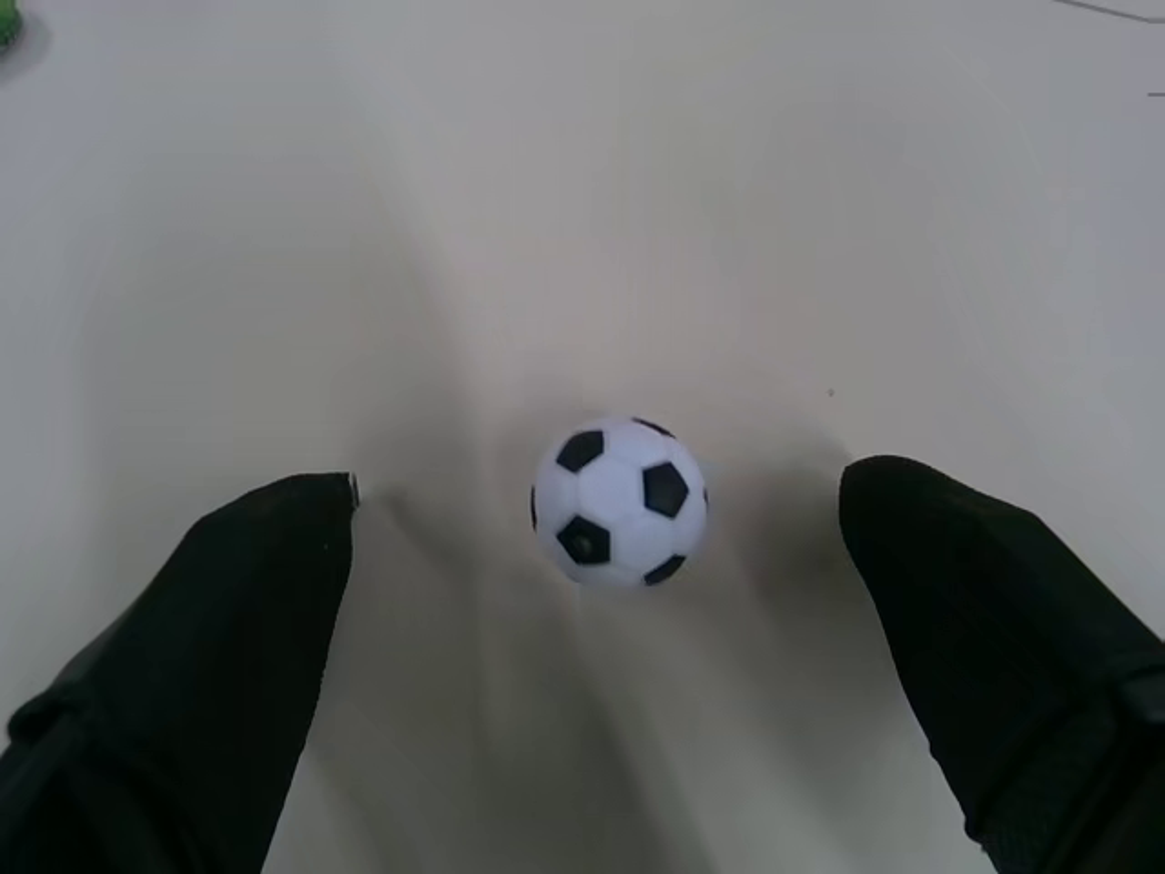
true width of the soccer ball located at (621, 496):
2.0cm
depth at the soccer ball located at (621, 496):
7.7cm
